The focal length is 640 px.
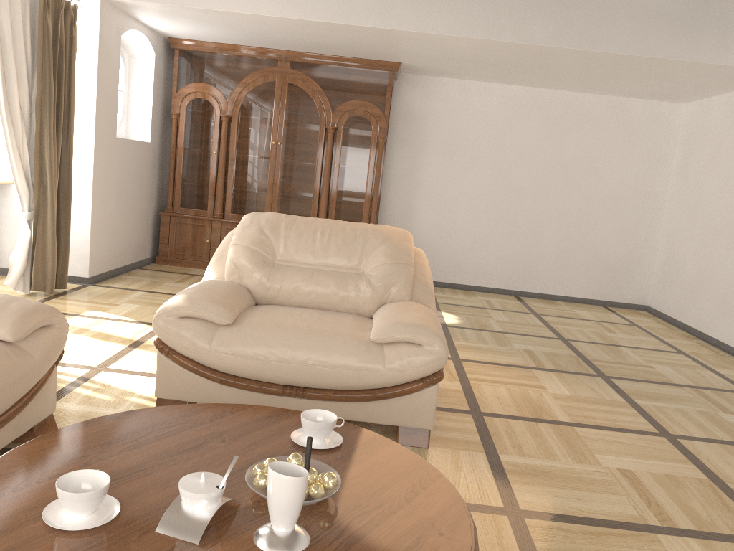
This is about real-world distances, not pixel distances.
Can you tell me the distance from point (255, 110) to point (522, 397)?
4.23m

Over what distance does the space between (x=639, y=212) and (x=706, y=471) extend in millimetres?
4699

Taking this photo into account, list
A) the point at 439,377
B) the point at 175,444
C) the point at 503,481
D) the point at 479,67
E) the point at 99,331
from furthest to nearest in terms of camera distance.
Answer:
the point at 479,67, the point at 99,331, the point at 439,377, the point at 503,481, the point at 175,444

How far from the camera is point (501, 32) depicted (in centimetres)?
493

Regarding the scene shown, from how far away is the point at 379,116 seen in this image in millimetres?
6456

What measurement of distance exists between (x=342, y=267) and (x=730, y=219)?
4.18 meters

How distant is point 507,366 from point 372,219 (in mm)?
2762

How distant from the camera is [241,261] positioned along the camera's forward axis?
3253 mm

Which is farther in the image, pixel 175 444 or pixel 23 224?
pixel 23 224

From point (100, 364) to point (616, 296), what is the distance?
572 cm

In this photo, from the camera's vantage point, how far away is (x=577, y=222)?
7.11 meters

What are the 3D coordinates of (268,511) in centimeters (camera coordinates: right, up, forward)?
(-22, -53, 142)

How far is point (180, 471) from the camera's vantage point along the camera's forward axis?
61.4 inches

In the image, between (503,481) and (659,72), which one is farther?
(659,72)

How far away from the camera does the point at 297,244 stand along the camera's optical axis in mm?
3318

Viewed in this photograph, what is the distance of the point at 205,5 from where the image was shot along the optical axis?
4975 millimetres

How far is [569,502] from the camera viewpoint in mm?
2460

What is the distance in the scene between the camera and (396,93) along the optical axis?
22.8 ft

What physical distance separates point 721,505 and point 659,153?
17.2 ft

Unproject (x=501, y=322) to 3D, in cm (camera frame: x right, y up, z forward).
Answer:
(120, -42, 569)

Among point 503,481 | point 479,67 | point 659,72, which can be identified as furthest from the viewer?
point 479,67

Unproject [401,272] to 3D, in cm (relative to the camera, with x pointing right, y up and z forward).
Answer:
(18, 1, 326)

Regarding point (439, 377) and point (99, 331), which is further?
point (99, 331)
